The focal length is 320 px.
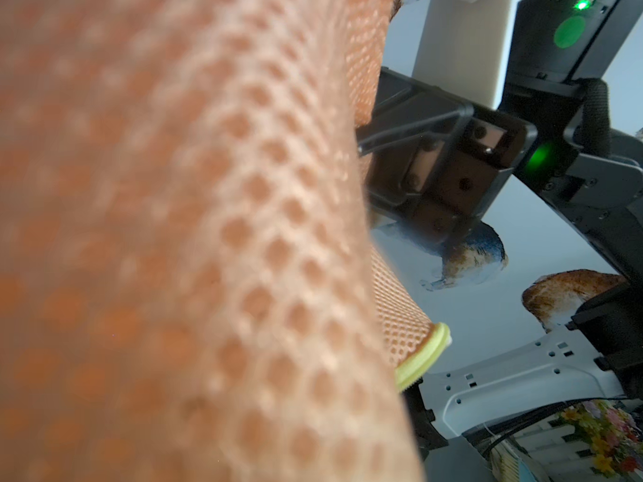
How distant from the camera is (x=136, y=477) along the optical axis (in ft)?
0.147

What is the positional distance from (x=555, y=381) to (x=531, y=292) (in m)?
0.289

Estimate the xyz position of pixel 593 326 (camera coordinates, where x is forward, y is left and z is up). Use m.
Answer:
(0.443, -0.309, -0.093)

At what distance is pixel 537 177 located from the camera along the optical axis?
0.932 feet

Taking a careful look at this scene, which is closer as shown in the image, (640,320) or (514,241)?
(640,320)

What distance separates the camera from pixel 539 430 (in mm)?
822

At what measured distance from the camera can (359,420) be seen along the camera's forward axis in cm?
6.3

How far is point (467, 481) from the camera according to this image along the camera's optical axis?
0.685 meters

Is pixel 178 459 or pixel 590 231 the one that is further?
pixel 590 231

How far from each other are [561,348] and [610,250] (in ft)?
0.502

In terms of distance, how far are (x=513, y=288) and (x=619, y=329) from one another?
10.91 inches

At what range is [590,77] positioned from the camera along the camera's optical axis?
255 millimetres

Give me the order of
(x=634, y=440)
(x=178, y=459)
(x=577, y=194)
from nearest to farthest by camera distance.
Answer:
1. (x=178, y=459)
2. (x=577, y=194)
3. (x=634, y=440)

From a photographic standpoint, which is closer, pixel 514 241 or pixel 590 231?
pixel 590 231

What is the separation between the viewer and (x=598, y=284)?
0.657 m

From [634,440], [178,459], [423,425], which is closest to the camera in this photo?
[178,459]

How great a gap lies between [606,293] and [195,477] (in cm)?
53.3

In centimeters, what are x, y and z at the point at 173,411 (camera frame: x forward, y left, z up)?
(4.6, 2.3, -2.5)

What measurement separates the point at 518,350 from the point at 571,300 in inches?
11.43

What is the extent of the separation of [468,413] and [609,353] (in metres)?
0.164

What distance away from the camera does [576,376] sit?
0.429 metres

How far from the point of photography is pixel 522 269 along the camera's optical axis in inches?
27.04

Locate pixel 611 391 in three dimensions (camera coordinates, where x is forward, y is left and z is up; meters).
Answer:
(0.424, -0.312, -0.154)
